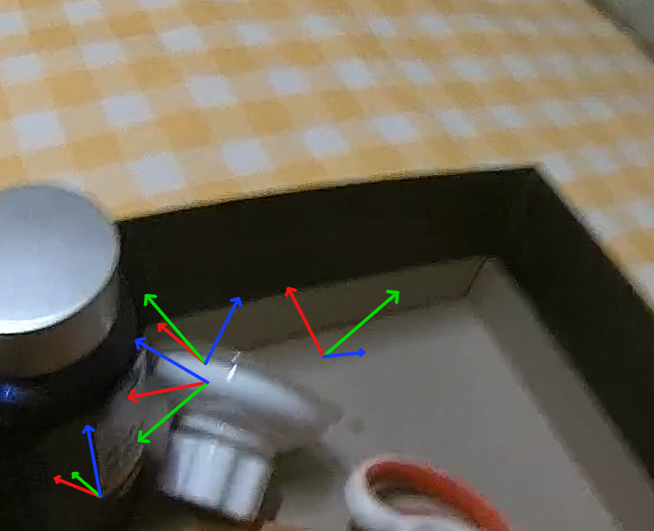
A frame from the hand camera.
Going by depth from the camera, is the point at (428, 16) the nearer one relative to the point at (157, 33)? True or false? False
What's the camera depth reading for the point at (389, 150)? I'd say 0.332 m.
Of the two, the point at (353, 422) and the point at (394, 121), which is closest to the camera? The point at (353, 422) sits closer.
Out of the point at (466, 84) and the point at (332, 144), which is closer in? The point at (332, 144).
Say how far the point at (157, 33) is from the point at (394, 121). 0.122 m
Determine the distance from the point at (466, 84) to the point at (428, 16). It comes to 0.061 m.
